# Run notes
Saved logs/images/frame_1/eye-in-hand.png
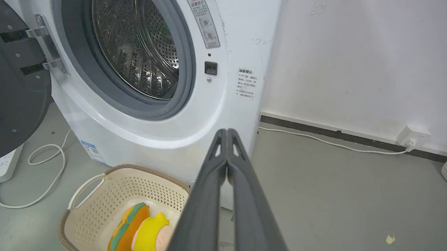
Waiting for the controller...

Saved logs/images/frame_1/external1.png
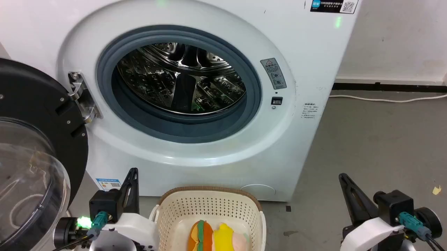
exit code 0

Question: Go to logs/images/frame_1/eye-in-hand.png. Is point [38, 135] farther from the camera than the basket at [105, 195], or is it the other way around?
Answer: Point [38, 135]

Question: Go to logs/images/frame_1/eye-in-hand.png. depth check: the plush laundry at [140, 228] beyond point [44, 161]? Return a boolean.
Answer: False

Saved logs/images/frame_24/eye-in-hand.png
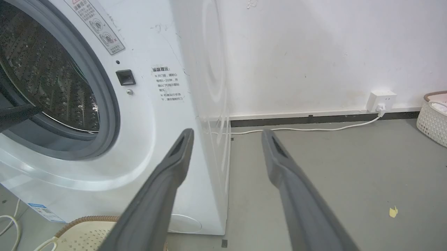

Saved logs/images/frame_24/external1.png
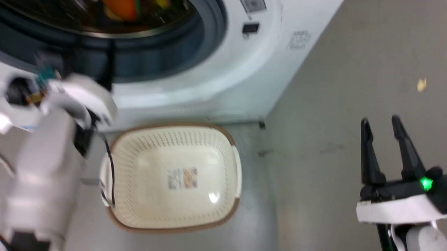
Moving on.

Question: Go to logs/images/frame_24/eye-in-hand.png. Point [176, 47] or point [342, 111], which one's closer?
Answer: Point [176, 47]

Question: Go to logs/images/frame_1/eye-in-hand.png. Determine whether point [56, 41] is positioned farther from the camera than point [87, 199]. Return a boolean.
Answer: False

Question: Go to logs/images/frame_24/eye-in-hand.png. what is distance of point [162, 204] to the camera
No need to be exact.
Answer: 6 cm

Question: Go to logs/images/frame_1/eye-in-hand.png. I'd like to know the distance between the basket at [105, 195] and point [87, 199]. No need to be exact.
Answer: 6 cm

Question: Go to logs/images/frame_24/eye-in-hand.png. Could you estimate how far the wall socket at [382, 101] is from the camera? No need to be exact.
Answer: 73 cm

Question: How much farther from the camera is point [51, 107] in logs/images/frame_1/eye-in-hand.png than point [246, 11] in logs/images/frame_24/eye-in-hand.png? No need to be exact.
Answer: 35 cm

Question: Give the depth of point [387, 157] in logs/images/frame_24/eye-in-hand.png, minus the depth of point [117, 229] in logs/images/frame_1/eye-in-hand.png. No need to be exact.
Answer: 19 cm

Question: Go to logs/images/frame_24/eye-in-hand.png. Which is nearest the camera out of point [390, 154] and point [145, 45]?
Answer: Point [145, 45]

